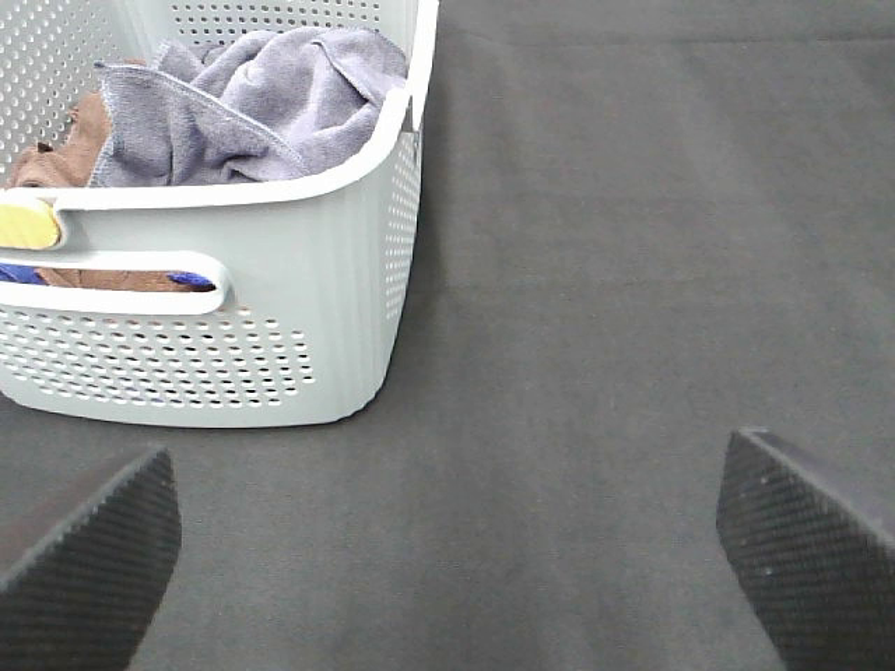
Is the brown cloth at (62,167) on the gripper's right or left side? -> left
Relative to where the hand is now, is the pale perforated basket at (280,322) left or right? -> left
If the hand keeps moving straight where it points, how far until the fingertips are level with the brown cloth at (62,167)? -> 353 millimeters
